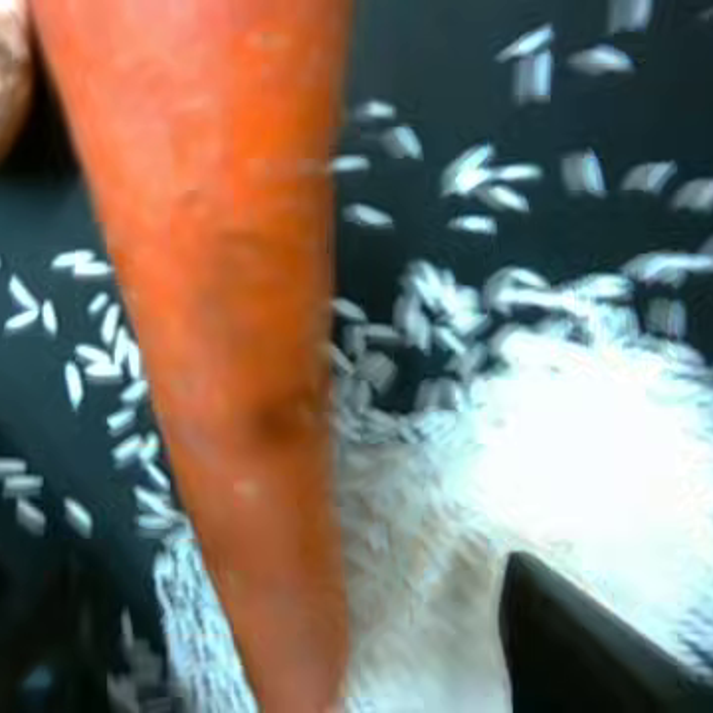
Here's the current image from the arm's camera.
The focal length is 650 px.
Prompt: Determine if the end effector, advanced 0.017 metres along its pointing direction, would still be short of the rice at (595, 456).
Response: yep

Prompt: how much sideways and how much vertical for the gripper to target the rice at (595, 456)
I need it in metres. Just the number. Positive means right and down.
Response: +0.057, -0.002

